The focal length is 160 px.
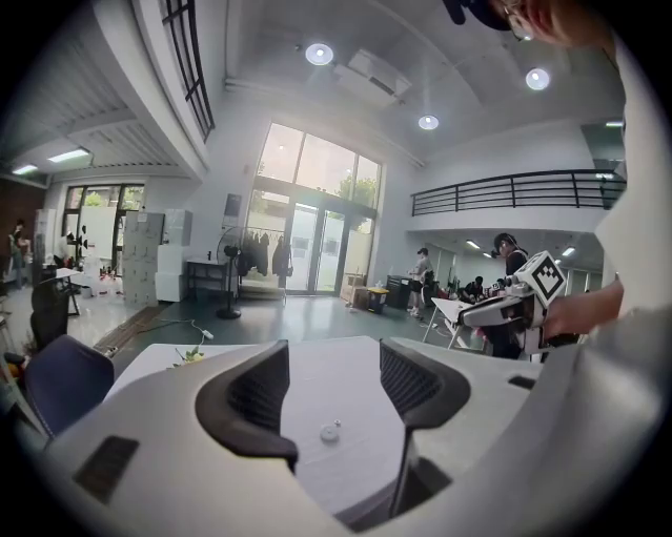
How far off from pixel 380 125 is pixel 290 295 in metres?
5.773

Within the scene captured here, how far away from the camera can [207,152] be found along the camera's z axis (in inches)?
84.42

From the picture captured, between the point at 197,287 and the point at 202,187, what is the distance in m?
2.066

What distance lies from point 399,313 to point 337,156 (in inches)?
189.74

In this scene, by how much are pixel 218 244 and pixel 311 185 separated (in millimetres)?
2728

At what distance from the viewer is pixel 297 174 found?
12.100ft

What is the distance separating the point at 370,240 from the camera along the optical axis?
503.9 cm

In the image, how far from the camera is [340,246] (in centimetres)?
455.5

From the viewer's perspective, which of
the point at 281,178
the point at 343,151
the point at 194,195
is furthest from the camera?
the point at 343,151

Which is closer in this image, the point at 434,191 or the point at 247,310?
the point at 247,310

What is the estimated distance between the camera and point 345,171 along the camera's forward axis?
4331 mm

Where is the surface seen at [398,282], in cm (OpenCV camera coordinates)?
(178.0, 39.7, 437.2)

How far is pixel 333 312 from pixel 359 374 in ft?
9.392

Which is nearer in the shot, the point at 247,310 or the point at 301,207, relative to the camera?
the point at 247,310

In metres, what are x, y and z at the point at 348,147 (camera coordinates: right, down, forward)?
(0.402, -3.783, 4.213)

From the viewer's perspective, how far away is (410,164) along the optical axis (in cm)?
513.7

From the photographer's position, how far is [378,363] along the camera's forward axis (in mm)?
685

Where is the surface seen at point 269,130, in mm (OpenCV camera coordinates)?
(-1702, -3546, 3102)

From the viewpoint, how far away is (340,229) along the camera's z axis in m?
4.495

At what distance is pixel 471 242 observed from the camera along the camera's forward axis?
15.072ft

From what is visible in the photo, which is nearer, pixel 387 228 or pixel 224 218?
pixel 224 218

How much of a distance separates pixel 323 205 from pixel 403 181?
10.624 ft

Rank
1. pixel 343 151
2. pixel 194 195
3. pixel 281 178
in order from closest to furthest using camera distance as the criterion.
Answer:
pixel 194 195 < pixel 281 178 < pixel 343 151
